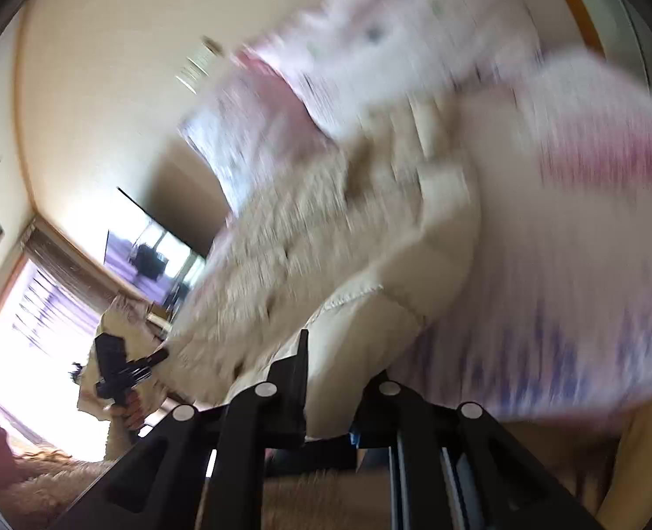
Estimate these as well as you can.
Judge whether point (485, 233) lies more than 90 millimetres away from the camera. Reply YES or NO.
YES.

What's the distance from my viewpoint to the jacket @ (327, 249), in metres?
Close to 0.334 metres.

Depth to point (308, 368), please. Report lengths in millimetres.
The depth is 81 millimetres.

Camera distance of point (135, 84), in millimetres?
Somewhere near 650 millimetres.

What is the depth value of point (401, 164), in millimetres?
Its depth is about 332 millimetres.

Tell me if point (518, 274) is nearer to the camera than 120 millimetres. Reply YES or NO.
NO.

